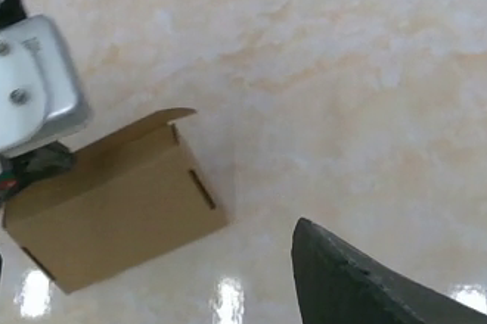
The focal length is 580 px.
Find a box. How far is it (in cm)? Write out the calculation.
Location: (136, 199)
Edge pixels: (19, 245), (197, 166)
Apparent span = √((197 - 19)² + (245 - 166)²) = 195 px
Physical span ≈ 13.0 cm
Distance = focal length × physical span / apparent span = 580 × 13.0 / 195 = 38.7 cm
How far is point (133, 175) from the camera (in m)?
0.365
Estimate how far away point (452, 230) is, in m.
0.373
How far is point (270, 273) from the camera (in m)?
0.400
